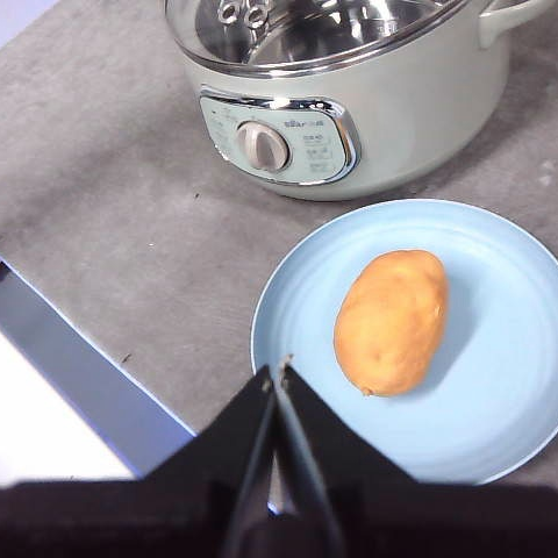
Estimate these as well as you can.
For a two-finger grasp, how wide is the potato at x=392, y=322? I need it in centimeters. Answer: 6.1
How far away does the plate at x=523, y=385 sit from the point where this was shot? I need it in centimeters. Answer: 30.8
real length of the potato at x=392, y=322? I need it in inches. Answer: 3.7
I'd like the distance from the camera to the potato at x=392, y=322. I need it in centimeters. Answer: 29.3
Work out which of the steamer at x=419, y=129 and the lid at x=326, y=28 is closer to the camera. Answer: steamer
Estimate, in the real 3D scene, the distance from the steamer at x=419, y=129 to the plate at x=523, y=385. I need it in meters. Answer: 0.175
